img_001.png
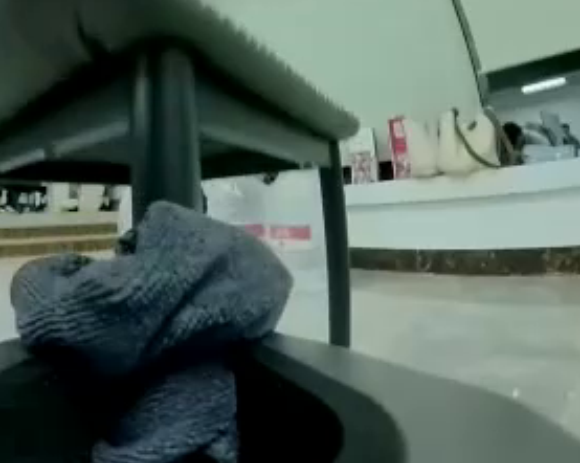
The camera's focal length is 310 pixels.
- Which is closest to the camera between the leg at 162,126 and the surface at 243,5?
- The leg at 162,126.
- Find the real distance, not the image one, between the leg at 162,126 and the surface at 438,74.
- 1.72 meters.
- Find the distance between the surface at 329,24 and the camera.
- 1.73 meters.
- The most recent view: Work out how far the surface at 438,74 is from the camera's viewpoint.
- 1.47 meters.
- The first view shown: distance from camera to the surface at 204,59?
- 0.13 meters.
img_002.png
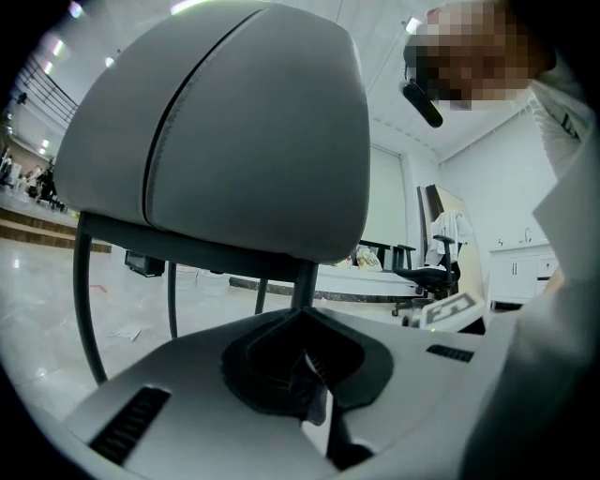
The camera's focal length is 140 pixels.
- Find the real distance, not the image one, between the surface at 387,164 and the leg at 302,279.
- 2.92 meters.
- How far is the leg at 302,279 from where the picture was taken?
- 0.18 meters.
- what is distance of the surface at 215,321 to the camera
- 0.66 meters.
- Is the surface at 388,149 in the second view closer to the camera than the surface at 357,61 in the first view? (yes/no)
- No.
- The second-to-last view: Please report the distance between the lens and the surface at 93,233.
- 2.22 meters.
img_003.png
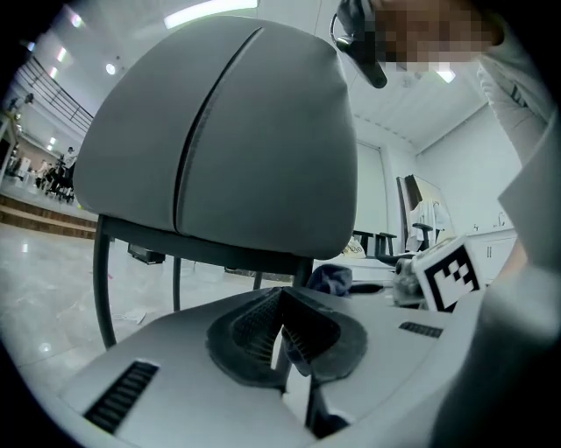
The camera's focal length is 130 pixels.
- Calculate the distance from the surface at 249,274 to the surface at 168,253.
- 1.50 meters.
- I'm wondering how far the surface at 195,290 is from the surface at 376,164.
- 3.28 meters.
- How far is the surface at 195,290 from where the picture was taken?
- 0.82 meters.
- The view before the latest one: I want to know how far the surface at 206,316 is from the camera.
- 0.68 meters.
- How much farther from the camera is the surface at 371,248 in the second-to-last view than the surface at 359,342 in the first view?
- 1.19 meters.
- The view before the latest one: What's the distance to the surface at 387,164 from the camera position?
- 2.17 meters.
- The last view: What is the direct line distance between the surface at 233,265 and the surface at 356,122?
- 3.09 meters.
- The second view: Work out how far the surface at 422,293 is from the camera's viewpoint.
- 1.22 meters.
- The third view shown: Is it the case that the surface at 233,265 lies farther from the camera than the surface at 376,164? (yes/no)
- No.
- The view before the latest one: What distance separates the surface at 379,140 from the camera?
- 2.08 meters.
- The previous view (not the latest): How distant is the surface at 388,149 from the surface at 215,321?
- 3.45 meters.
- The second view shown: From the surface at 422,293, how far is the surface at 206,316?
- 1.97 meters.
